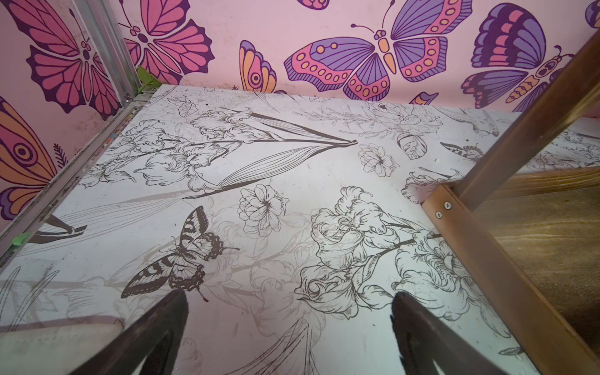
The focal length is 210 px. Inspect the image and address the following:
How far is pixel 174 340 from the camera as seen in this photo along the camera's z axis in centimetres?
8.3

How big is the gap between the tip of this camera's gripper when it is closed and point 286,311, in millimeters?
84

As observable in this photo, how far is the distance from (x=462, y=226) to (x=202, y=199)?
26.1cm

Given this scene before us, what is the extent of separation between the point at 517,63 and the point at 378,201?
44.0 cm

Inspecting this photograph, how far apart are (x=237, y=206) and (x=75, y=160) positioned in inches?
10.24

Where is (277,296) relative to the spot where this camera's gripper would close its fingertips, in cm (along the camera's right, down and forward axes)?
(-1.1, 3.6, 7.7)

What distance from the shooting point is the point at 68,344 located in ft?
0.449

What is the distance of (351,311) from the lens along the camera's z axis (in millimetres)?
170

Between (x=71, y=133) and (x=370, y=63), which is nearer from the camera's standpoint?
(x=71, y=133)

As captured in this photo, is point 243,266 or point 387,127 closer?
point 243,266

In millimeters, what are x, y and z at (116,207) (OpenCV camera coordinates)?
(-176, 23, 214)

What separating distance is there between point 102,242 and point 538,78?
756 mm

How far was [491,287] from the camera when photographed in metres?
0.178

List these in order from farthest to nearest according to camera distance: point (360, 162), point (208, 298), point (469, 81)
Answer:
point (469, 81)
point (360, 162)
point (208, 298)

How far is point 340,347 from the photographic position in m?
0.154

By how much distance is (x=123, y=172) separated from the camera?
244 mm

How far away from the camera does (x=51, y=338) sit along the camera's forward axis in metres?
0.138

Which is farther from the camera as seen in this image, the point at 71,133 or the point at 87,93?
the point at 87,93

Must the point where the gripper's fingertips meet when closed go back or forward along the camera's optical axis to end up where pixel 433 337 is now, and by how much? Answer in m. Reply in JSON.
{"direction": "back", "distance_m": 0.022}

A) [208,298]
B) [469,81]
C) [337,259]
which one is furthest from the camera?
[469,81]

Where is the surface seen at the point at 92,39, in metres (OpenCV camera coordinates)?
(-0.313, -0.214, 0.332)

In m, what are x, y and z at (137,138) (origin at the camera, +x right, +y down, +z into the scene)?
(-0.207, -0.057, 0.285)

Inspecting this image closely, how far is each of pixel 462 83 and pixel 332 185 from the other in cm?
39.5

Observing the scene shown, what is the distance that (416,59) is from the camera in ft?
1.299

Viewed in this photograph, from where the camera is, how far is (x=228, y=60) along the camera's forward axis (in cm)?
39.0

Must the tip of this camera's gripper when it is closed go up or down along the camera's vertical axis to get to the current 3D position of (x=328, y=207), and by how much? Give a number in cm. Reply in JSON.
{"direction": "up", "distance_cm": 2.6}

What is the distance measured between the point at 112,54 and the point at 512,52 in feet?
2.357
